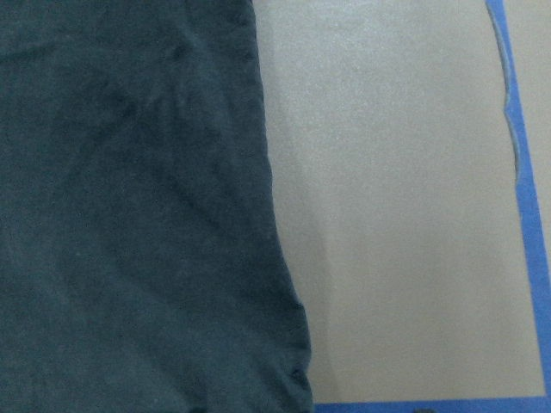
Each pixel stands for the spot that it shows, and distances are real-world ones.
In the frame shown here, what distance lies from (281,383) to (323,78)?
0.149m

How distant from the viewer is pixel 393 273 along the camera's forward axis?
0.187m

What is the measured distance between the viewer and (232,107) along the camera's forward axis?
196 millimetres

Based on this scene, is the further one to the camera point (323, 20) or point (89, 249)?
point (323, 20)

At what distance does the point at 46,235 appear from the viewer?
0.187 m

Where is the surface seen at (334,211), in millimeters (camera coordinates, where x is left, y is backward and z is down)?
(-28, -194, 3)

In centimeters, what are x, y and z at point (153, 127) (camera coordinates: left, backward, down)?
(6.1, -19.7, -3.8)

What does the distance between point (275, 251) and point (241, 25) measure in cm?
12.1

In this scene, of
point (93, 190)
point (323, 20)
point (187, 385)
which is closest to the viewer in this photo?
point (187, 385)

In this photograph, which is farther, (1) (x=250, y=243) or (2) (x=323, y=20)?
(2) (x=323, y=20)

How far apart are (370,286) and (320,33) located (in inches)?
5.35

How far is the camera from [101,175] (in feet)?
0.635

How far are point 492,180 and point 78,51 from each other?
0.220 meters

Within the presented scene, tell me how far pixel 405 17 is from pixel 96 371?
233mm

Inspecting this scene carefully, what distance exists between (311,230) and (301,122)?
2.20 inches

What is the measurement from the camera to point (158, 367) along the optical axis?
0.172m

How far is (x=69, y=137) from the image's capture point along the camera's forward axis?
0.650 ft

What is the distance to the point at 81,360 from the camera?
6.89 inches

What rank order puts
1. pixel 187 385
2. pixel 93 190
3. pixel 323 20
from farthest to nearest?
pixel 323 20 > pixel 93 190 > pixel 187 385

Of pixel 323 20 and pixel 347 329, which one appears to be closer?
pixel 347 329

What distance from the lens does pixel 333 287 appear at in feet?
0.610

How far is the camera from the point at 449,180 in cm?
19.6

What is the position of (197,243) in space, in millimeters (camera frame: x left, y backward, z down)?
(36, -184, 18)
